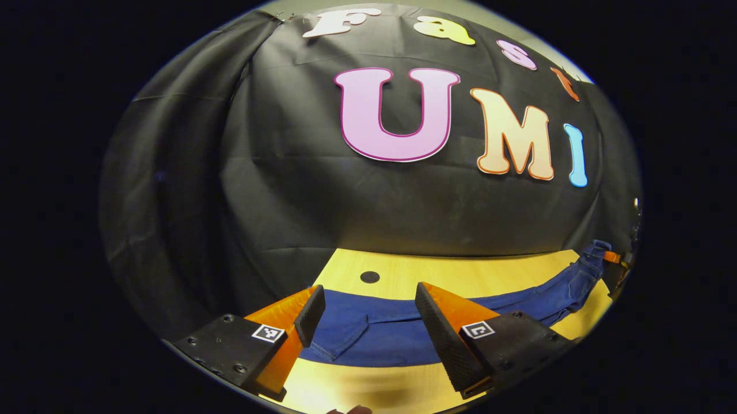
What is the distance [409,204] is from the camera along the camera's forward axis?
0.49 metres

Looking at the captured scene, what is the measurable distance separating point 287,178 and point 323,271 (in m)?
0.33

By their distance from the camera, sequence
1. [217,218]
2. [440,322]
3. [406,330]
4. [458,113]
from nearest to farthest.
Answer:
1. [440,322]
2. [406,330]
3. [458,113]
4. [217,218]

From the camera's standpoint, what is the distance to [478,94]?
33.2cm

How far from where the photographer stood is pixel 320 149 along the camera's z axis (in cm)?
45.7

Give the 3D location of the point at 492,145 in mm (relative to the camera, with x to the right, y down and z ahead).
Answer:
(326, -194, 378)

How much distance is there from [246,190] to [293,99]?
36.7 centimetres

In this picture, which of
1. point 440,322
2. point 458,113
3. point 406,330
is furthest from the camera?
point 458,113

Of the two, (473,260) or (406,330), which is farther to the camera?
(473,260)

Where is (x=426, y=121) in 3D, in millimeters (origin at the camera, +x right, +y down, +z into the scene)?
(141, -245, 379)

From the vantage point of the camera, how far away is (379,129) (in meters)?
0.41

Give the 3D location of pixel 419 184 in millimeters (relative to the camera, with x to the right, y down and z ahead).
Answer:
(132, -75, 458)

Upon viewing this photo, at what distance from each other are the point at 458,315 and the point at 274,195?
58.8 centimetres

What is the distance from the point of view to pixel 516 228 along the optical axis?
0.46 metres

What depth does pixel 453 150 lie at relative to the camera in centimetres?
40.4

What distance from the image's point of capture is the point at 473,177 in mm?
421

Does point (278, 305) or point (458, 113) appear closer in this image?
point (278, 305)

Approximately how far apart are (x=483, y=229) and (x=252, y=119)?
0.82 metres

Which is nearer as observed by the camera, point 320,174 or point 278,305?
point 278,305

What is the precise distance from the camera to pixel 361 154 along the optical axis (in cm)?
44.7

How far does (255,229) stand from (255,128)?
1.321 ft

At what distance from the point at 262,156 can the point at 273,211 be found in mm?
212

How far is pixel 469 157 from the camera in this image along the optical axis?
40.2cm
